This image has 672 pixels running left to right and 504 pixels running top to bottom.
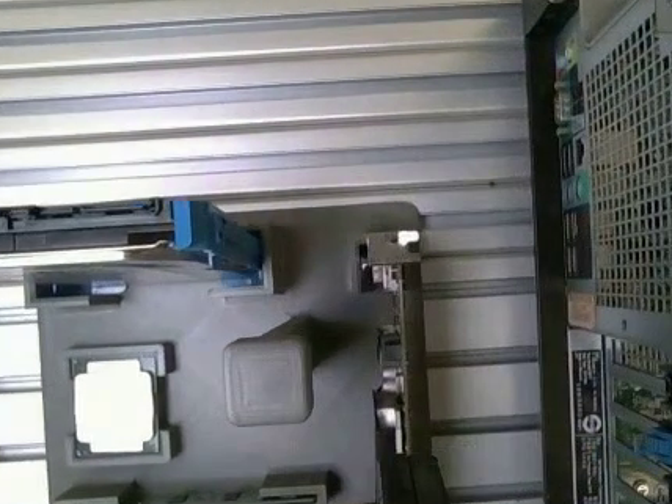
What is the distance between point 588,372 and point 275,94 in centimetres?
23.5

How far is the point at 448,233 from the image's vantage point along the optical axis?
0.354 meters

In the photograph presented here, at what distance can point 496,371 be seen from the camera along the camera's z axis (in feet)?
1.141

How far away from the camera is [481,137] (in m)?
0.356

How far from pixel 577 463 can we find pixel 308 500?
0.482 ft

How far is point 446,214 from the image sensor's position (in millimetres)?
355

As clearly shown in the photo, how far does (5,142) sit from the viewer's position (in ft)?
1.220

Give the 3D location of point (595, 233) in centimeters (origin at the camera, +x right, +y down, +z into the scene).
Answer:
(12.3, -0.9, 28.8)

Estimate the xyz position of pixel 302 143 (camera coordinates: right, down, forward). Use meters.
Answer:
(-0.019, -0.062, 0.362)

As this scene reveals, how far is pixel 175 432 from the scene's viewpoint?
34.5 centimetres

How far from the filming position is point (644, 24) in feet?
0.756

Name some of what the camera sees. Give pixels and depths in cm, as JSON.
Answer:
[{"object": "gpu", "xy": [404, 349], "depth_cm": 26.8}]

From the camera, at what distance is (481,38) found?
0.358 meters

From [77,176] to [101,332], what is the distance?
0.303ft

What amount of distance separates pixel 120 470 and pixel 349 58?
26.7cm

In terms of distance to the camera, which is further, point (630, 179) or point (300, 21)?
point (300, 21)

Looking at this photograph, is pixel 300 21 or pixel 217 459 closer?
pixel 217 459

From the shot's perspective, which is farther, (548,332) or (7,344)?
(7,344)
